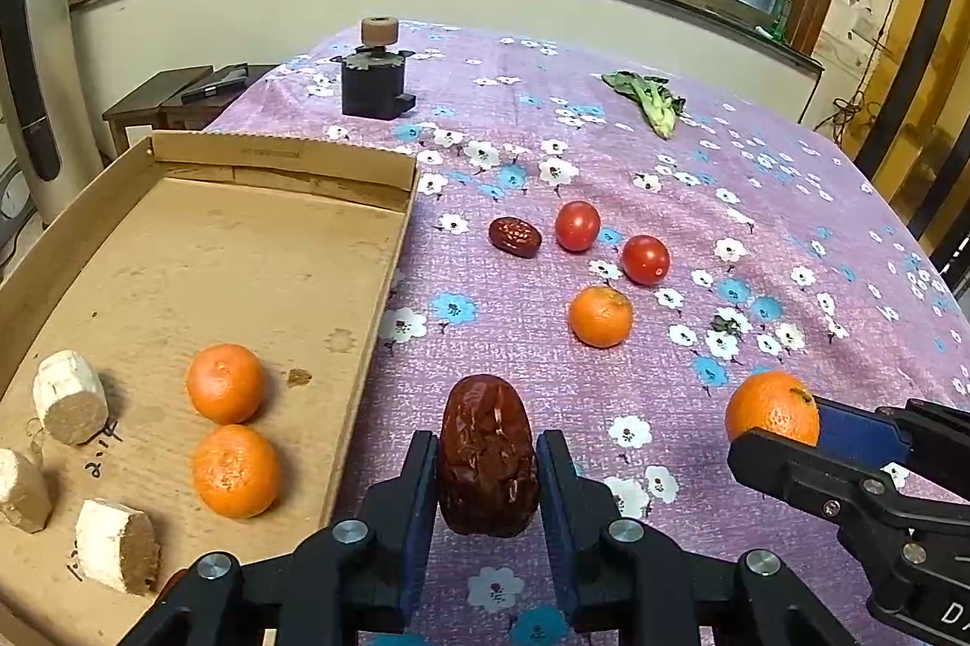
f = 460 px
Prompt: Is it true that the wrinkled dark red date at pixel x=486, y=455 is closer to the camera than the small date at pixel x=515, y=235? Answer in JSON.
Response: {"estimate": "yes"}

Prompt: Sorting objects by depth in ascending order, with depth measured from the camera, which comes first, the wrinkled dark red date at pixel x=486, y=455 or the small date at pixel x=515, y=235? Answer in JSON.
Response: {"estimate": "the wrinkled dark red date"}

